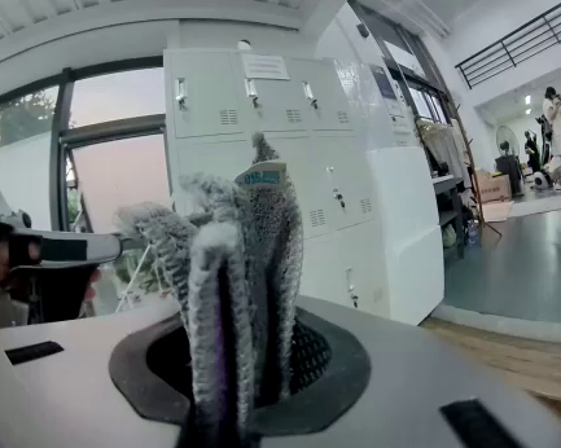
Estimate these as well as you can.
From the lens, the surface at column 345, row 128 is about 87.3 centimeters away.
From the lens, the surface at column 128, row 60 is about 98.4 centimeters away.
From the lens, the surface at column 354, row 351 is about 6.6 centimeters away.
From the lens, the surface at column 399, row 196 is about 96.4 centimeters away.
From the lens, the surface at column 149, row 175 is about 110.9 centimeters away.
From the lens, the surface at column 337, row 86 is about 88.0 centimeters away.
